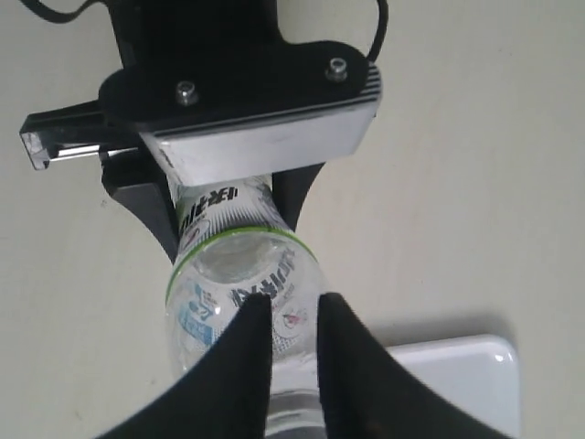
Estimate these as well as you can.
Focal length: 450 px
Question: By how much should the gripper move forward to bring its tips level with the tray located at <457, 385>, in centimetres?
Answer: The tray located at <457, 385>: 20.0 centimetres.

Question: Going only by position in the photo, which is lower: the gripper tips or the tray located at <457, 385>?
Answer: In the photo, the tray located at <457, 385> appears lower than the gripper tips.

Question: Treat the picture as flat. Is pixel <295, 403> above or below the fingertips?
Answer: Pixel <295, 403> appears below the fingertips in the picture.

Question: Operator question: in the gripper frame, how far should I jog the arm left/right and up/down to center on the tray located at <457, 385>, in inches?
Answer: Move the gripper 5.5 inches right and 7.9 inches down.

